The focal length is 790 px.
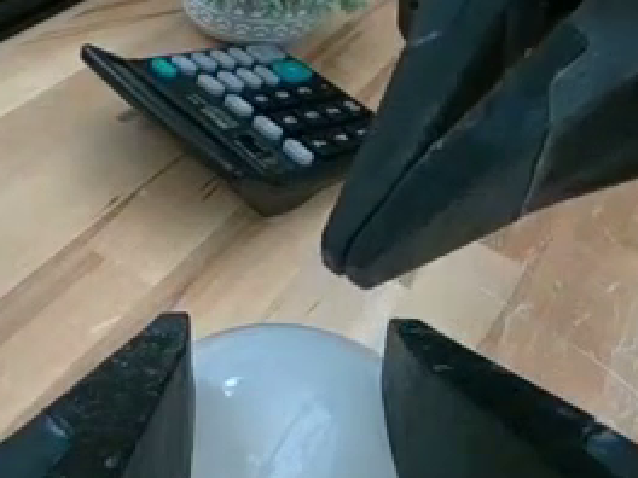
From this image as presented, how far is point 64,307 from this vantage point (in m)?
0.29

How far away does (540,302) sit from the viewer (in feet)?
1.15

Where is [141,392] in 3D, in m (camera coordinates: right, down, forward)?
(-0.018, 0.016, 0.078)

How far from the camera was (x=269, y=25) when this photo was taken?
17.01 inches

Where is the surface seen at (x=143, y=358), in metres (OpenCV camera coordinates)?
(-0.020, 0.014, 0.088)

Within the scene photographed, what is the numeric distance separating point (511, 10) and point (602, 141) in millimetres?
25

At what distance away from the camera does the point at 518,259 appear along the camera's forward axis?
36.8cm

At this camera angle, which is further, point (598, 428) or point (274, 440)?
point (274, 440)

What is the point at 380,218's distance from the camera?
0.12m

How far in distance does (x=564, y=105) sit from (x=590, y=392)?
22.8cm

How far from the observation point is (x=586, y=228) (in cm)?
39.3

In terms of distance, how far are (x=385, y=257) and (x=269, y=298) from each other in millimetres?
204

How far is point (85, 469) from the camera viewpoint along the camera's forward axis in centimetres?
6.2

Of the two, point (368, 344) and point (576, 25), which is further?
point (368, 344)

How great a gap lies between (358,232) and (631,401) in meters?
0.24

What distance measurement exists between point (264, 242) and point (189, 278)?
0.04 m

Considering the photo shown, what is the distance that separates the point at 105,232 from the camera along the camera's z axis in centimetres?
32.2

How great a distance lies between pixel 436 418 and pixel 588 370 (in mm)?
261

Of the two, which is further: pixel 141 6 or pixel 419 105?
pixel 141 6

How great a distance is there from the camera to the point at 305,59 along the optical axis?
1.451 feet

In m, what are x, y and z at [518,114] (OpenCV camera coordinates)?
(0.028, -0.018, 0.120)

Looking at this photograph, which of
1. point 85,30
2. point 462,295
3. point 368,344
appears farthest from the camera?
point 85,30

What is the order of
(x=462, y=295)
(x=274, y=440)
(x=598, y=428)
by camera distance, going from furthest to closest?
(x=462, y=295) > (x=274, y=440) > (x=598, y=428)
